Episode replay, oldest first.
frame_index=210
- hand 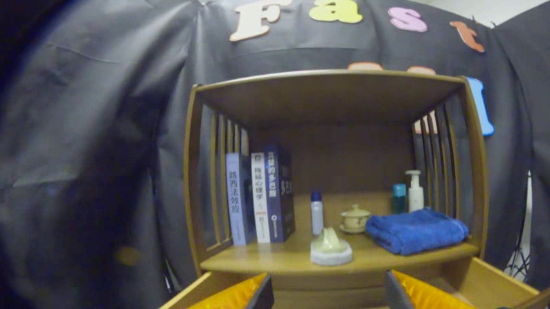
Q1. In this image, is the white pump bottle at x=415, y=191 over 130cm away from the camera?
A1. no

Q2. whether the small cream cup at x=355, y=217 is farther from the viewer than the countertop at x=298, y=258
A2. yes

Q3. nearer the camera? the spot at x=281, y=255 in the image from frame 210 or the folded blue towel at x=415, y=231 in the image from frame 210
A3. Pretty sure it's the folded blue towel at x=415, y=231 in the image from frame 210.

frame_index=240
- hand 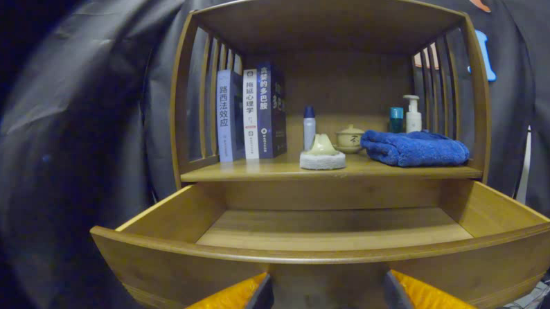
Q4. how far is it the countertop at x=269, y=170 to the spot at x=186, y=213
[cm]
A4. I get 16.1cm.

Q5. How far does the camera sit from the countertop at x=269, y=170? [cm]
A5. 36.8cm, roughly.

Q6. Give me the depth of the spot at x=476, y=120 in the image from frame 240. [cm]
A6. The spot at x=476, y=120 in the image from frame 240 sits about 28.4cm away.

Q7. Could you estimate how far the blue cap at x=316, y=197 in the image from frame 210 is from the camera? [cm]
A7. 57.8cm, roughly.

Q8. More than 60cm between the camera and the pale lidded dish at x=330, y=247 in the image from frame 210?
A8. no

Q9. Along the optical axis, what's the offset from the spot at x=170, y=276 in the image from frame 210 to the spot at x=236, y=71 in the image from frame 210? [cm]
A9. The gap is 20.9cm.

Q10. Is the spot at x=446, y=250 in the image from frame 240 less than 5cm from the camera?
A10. no

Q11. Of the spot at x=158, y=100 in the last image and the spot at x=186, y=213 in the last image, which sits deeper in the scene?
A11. Probably the spot at x=158, y=100 in the last image.

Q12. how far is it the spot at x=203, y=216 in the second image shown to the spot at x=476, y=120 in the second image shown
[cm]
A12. About 54.4cm, straight-line.

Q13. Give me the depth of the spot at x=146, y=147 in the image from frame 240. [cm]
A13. Around 67.3cm.

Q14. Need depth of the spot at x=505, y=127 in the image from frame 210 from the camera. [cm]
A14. Roughly 59.8cm.

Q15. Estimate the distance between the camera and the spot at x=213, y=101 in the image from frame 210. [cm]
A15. The depth is 50.1cm.

